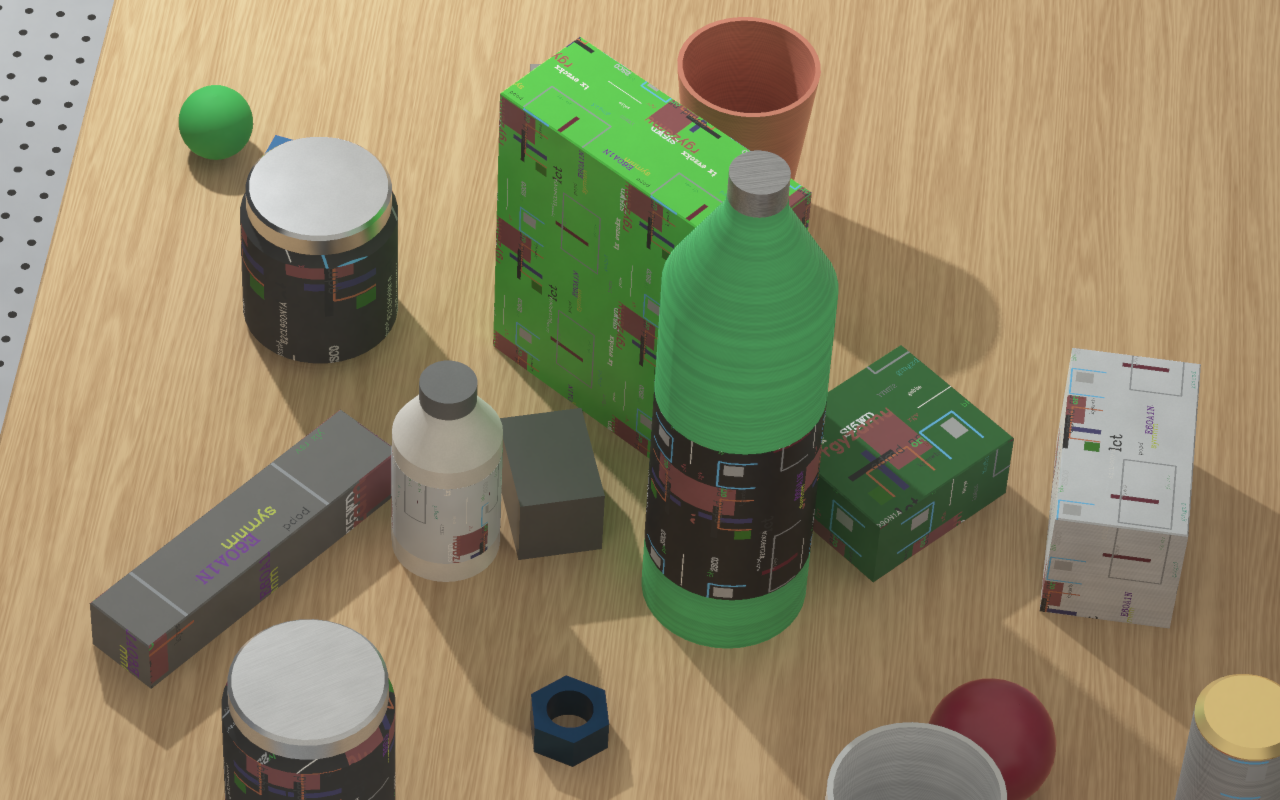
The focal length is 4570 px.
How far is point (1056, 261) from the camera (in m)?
2.607
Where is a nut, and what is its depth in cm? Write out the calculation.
Pixel: (575, 703)
Edges: (569, 676), (569, 765)
Size in the image = 765 - 676 = 89 px
Physical size ≈ 4.7 cm
Distance from the camera = focal length × physical size / size in the image = 4570 × 4.7 / 89 = 241.3 cm
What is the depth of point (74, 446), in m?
2.482
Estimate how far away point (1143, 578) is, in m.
2.401
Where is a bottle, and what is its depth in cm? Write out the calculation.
Pixel: (446, 477)
Edges: (392, 471), (501, 471)
Size in the image = 501 - 392 = 109 px
Physical size ≈ 5.7 cm
Distance from the camera = focal length × physical size / size in the image = 4570 × 5.7 / 109 = 239.0 cm
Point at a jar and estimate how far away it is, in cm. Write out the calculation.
Pixel: (319, 250)
Edges: (319, 137), (319, 362)
Size in the image = 362 - 137 = 225 px
Physical size ≈ 12.4 cm
Distance from the camera = focal length × physical size / size in the image = 4570 × 12.4 / 225 = 251.9 cm
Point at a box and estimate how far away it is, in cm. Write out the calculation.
Pixel: (1121, 488)
Edges: (1109, 620), (1135, 356)
Size in the image = √((1135 - 1109)² + (620 - 356)²) = 265 px
Physical size ≈ 14.3 cm
Distance from the camera = focal length × physical size / size in the image = 4570 × 14.3 / 265 = 246.6 cm
